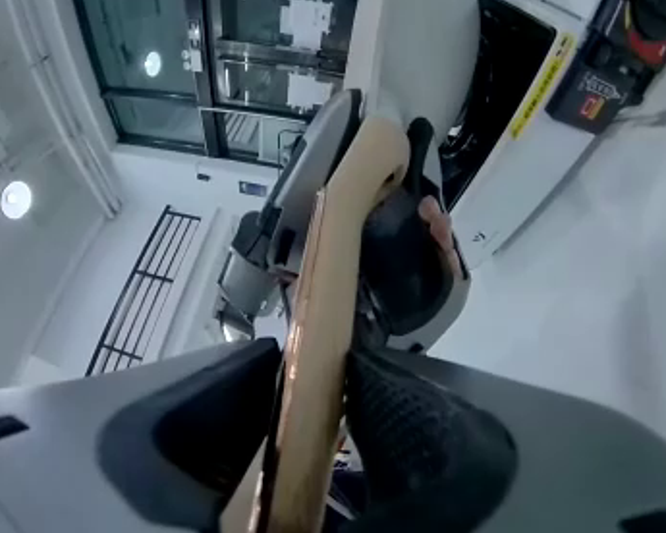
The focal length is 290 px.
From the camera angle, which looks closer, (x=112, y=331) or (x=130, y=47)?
(x=130, y=47)

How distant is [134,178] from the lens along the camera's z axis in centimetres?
413.5

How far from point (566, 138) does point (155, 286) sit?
486.2cm

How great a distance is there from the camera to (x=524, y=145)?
18.5 centimetres

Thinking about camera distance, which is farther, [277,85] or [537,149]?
[277,85]

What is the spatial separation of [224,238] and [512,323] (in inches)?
183.70

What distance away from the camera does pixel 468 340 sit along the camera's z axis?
1.193ft

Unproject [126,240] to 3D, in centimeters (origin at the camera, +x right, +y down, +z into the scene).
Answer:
(-347.5, -30.9, 428.9)

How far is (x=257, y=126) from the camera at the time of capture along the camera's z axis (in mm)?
3490

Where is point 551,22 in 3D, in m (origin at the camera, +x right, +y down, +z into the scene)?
(0.152, -0.153, 0.126)

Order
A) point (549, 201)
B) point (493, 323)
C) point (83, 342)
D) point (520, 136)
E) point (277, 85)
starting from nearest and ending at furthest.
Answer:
point (520, 136), point (549, 201), point (493, 323), point (277, 85), point (83, 342)

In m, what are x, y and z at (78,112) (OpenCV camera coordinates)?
(-3.679, -2.014, 2.924)

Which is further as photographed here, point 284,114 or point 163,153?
point 163,153

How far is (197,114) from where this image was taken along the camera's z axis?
133.77 inches

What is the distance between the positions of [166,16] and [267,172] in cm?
242.5

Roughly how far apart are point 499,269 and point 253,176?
402.0 cm

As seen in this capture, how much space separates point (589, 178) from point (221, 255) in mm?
4725

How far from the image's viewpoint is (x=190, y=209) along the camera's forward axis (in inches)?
185.28

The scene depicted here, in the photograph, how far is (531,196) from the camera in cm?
22.4

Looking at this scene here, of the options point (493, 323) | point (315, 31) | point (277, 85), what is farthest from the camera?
point (277, 85)

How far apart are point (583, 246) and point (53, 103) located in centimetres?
484.5

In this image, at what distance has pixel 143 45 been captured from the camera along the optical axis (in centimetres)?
250.7

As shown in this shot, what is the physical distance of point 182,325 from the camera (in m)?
3.73
